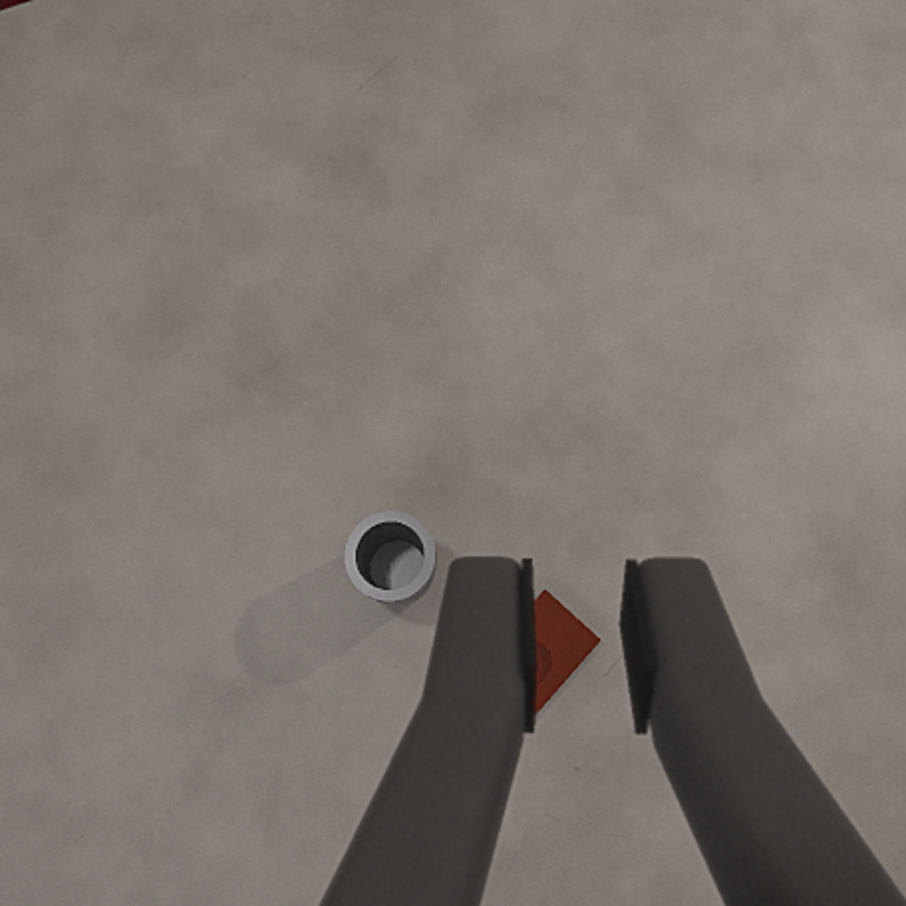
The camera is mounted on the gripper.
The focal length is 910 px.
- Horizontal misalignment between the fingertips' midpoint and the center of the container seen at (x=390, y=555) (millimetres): 72
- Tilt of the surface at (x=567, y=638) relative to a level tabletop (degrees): 0
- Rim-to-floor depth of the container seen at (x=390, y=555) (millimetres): 44
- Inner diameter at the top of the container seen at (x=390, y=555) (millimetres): 32
